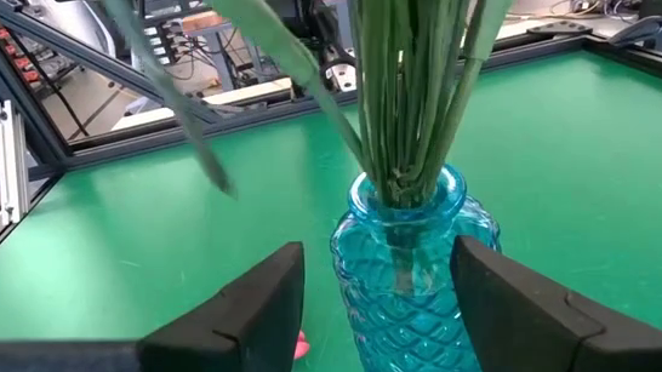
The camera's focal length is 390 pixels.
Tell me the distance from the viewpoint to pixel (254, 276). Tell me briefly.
The camera is 8.1 centimetres from pixel (254, 276).

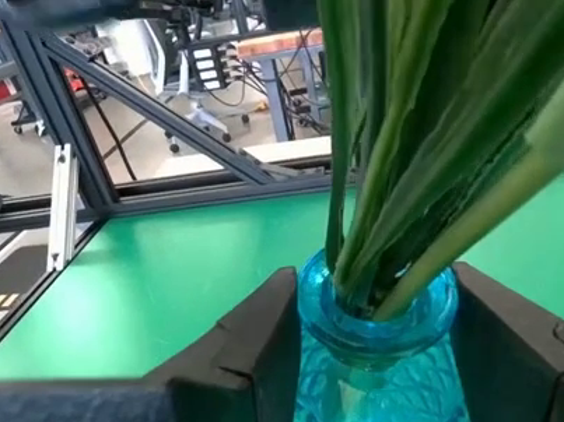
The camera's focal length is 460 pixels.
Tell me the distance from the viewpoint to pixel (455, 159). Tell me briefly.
The camera is 6.1 centimetres from pixel (455, 159).

